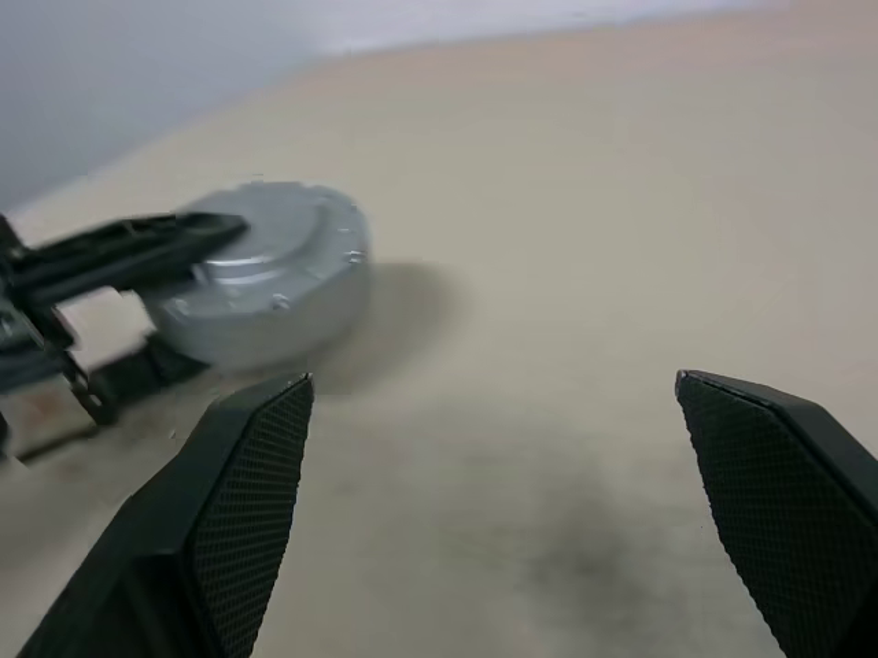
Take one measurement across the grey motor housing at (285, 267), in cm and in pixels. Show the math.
Physical size ≈ 7.8 cm
Opposite edges: (144, 303), (368, 247)
Size in pixels = √((368 - 144)² + (303 - 247)²) = 231 px
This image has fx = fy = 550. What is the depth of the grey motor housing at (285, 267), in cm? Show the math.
Distance from the camera = focal length × physical size / size in pixels = 550 × 7.8 / 231 = 18.6 cm
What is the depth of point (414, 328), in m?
0.235
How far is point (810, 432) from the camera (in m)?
0.069
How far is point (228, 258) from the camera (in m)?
0.181
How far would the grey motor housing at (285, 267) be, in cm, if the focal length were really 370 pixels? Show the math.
Distance from the camera = focal length × physical size / size in pixels = 370 × 7.8 / 231 = 12.5 cm
